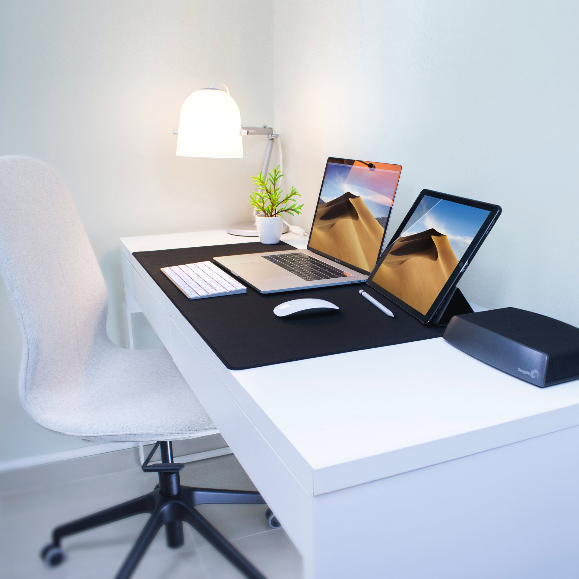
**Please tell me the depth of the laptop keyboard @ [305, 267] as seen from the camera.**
1.71 metres.

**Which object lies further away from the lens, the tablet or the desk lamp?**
The desk lamp.

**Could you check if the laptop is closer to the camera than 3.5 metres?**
Yep.

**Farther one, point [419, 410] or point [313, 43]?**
Point [313, 43].

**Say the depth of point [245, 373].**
1.20 metres.

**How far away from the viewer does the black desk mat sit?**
1.33 metres.

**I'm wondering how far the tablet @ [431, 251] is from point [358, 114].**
0.54 metres.

